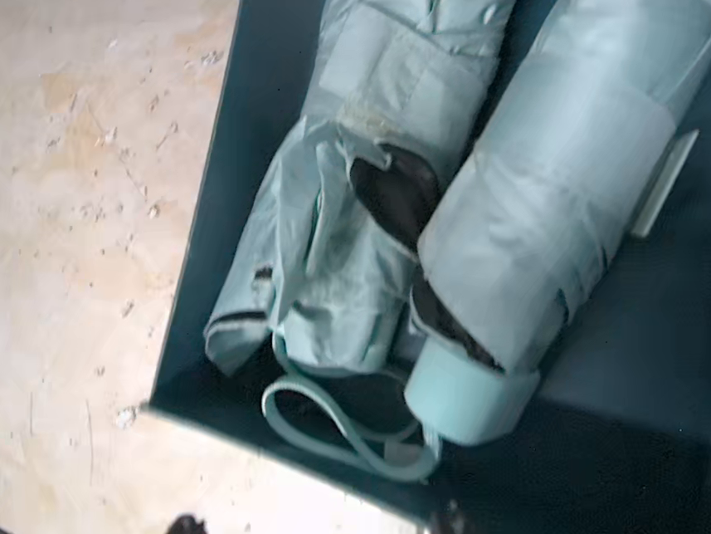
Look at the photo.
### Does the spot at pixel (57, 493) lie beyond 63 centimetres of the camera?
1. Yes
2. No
2. No

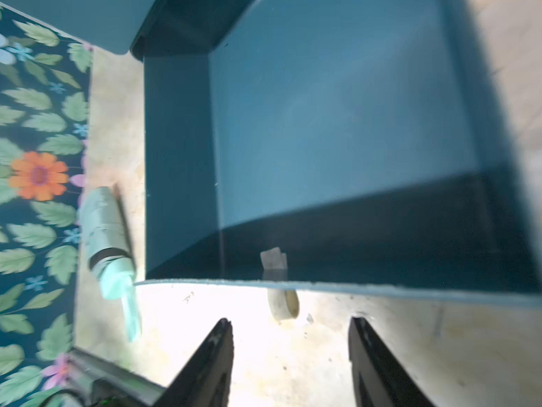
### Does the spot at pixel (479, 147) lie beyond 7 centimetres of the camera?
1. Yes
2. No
1. Yes

